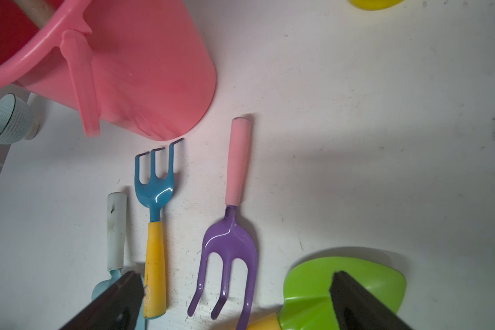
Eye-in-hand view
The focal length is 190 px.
Pretend the robot grabs the green spade near (308, 315) and brings it to the pink bucket near (117, 59). Does the gripper carry it left or right in the frame?
Answer: Left
In the image, is the green spade near (308, 315) up or down from the pink bucket near (117, 59)?
Answer: Down
